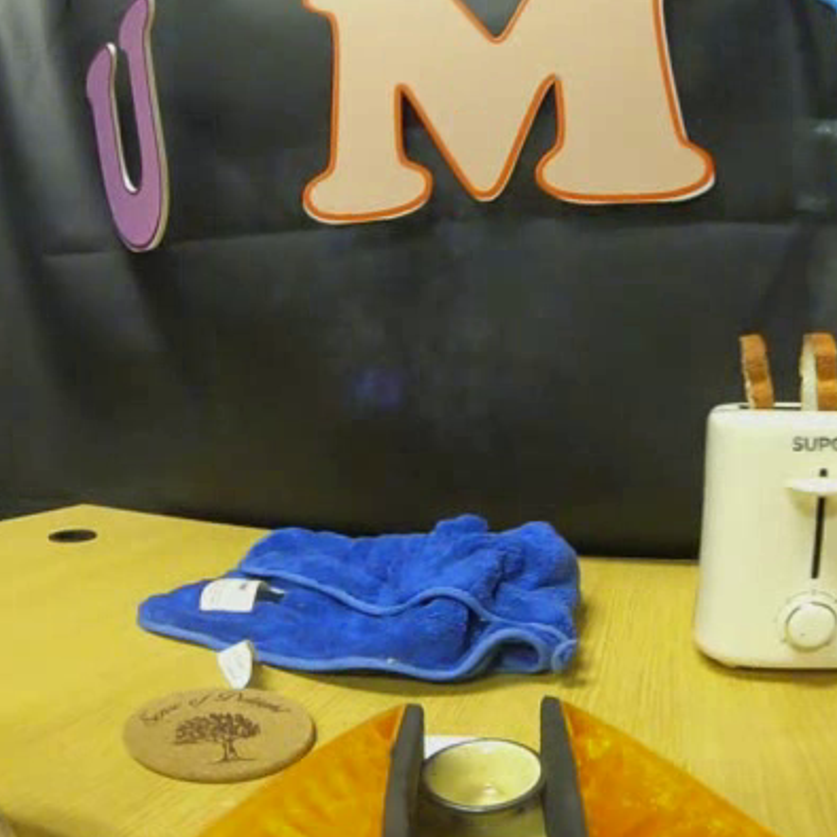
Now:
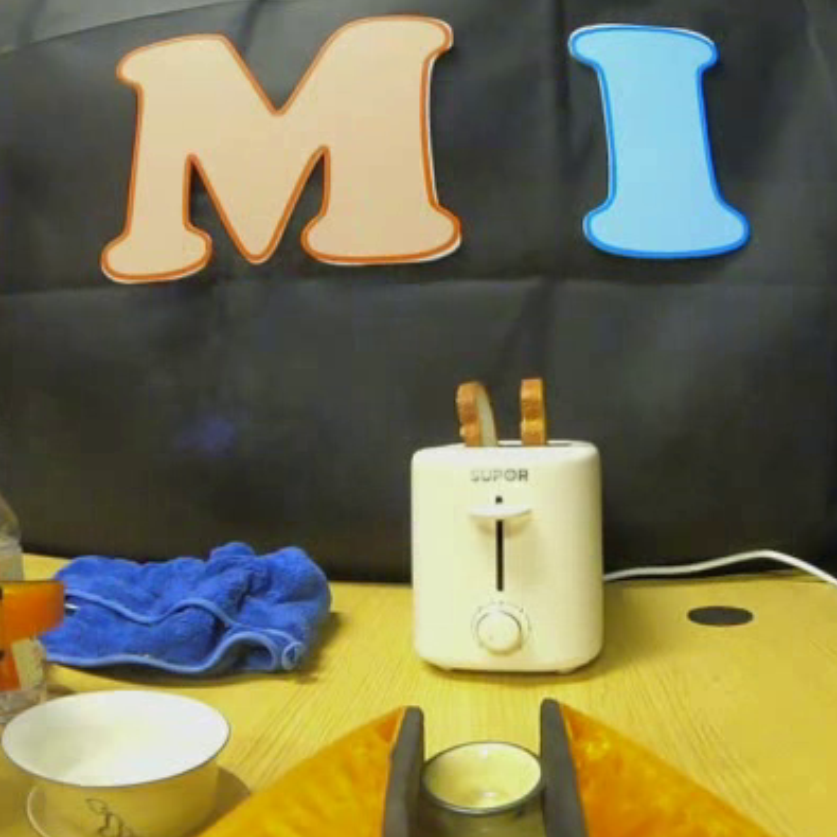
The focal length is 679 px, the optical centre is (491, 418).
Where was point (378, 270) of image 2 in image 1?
[623, 210]
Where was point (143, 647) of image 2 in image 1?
[383, 648]
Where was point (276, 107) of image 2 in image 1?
[493, 33]
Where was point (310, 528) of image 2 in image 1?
[545, 497]
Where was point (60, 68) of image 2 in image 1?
[230, 5]
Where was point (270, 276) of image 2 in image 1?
[498, 216]
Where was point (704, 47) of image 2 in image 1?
out of view
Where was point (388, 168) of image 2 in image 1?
[628, 99]
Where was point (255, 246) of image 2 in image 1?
[482, 182]
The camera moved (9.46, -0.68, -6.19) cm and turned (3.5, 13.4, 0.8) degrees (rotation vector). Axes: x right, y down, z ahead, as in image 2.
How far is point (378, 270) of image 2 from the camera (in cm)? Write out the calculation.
Same point in image 1: (623, 210)
Lens distortion: too large to triangulate
Depth ≈ 67.3 cm
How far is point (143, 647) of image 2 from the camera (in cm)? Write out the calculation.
Same point in image 1: (383, 648)
Lens distortion: too large to triangulate
Depth ≈ 39.9 cm
